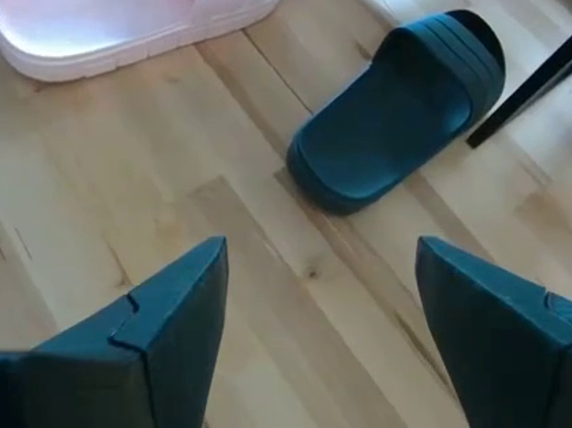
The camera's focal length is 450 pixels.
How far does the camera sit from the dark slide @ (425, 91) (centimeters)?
Around 34.4cm.
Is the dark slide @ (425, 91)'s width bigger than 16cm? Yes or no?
No.
